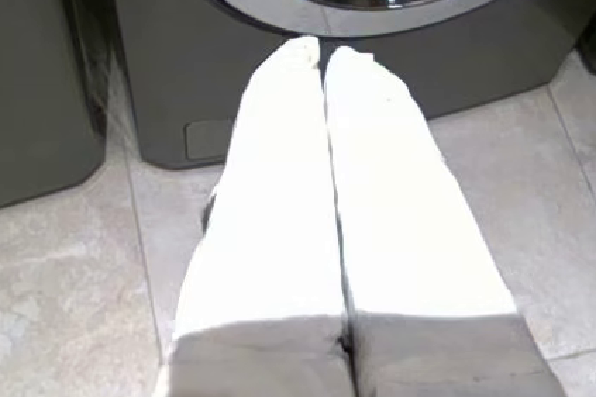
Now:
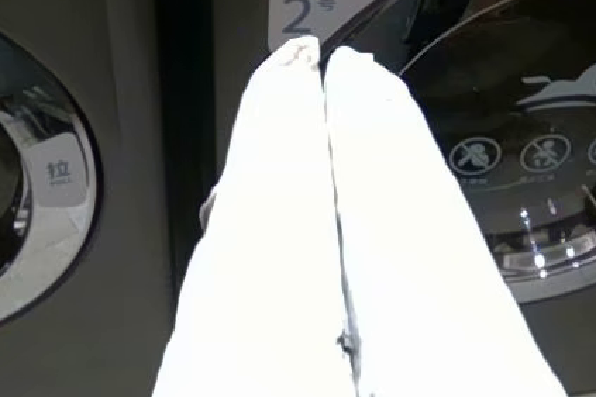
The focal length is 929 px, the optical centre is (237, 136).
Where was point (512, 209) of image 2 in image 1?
out of view
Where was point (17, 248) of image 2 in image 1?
out of view
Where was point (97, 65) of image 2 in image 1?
out of view
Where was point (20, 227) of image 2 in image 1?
out of view
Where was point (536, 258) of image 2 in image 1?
out of view
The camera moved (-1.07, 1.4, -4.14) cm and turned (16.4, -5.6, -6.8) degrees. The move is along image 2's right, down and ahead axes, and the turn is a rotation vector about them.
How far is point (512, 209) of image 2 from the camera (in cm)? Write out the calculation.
In image 1: out of view, so can't triangulate
Depth ≈ 104.5 cm
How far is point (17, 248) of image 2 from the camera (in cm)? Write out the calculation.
In image 1: out of view, so can't triangulate
Depth ≈ 100.1 cm
